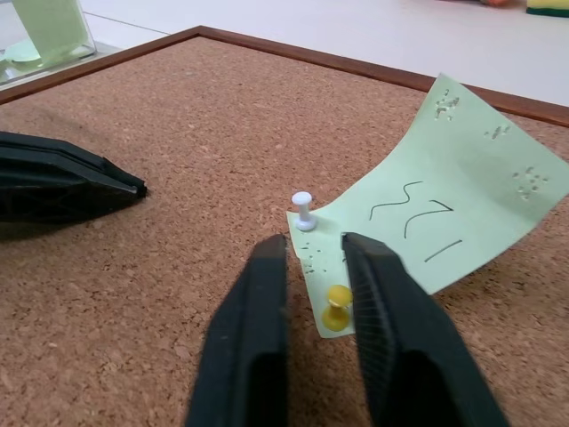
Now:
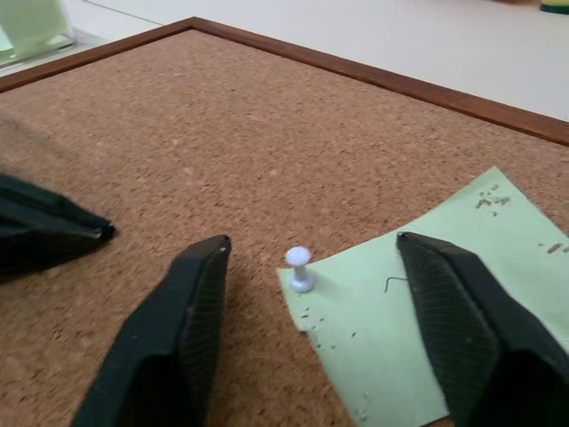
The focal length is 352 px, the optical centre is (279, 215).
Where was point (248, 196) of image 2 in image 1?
[257, 164]
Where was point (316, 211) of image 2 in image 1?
[316, 173]
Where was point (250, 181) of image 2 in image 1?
[258, 154]
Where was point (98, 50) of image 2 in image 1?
[116, 56]
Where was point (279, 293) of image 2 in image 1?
[287, 233]
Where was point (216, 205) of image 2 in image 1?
[231, 172]
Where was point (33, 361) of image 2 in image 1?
[90, 286]
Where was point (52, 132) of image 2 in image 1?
[84, 123]
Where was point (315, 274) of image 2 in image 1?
[317, 217]
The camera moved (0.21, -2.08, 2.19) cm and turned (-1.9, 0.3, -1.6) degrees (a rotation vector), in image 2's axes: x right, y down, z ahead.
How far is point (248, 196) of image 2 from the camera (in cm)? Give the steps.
In image 1: (257, 164)
Lens distortion: small
With the camera's turn undone = (257, 164) rotated by (1.9, -0.3, 1.6) degrees = (257, 151)
Shift in y = 151 - 196 = -45 px
Pixels from centre = 151 - 215 = -64 px
Depth = (focal length · move down - pixels from centre · move ahead) / shift = (352 · (-2.08) - (-64) · 2.19) / (-45) = (-732.16 - (-140.16)) / (-45) = -592 / (-45) = 13.2 cm
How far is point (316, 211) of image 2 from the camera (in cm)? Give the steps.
In image 1: (316, 173)
Lens distortion: small
With the camera's turn undone = (316, 173) rotated by (1.9, -0.3, 1.6) degrees = (316, 162)
Shift in y = 162 - 211 = -49 px
Pixels from centre = 162 - 215 = -53 px
Depth = (focal length · move down - pixels from centre · move ahead) / shift = (352 · (-2.08) - (-53) · 2.19) / (-49) = (-732.16 - (-116.07)) / (-49) = -616.09 / (-49) = 12.6 cm
